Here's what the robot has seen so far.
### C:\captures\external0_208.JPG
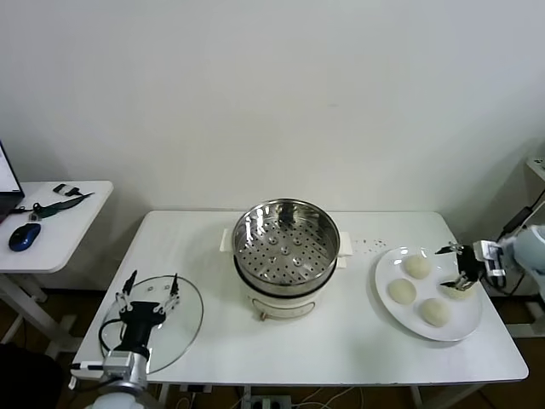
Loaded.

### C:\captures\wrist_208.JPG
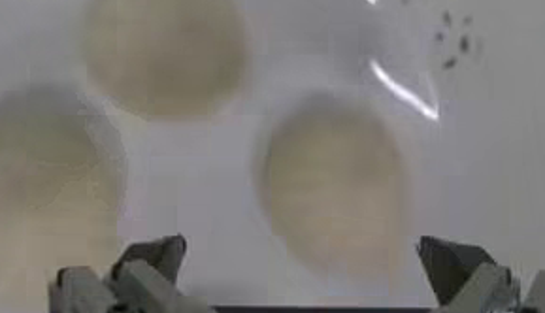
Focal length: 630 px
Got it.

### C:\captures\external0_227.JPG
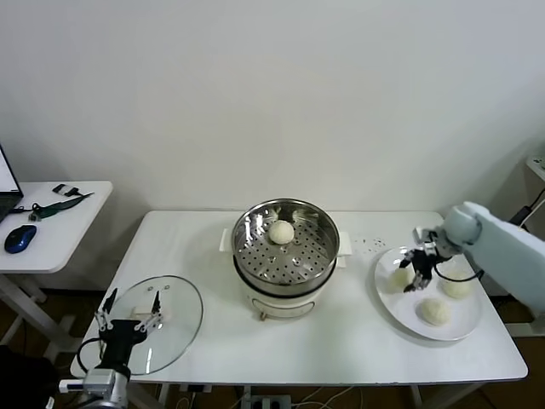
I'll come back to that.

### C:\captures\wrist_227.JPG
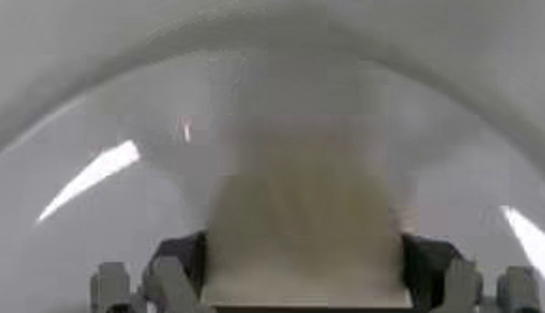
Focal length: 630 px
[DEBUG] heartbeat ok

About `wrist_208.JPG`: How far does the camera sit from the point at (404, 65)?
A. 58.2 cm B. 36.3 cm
B. 36.3 cm
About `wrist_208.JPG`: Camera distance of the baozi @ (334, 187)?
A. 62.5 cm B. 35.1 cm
B. 35.1 cm
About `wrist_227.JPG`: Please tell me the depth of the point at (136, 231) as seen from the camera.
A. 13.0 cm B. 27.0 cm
B. 27.0 cm
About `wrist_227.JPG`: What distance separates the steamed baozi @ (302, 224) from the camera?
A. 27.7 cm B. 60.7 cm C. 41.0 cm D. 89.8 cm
A. 27.7 cm
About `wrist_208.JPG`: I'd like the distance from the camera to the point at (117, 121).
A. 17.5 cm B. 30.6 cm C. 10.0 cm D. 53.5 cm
B. 30.6 cm
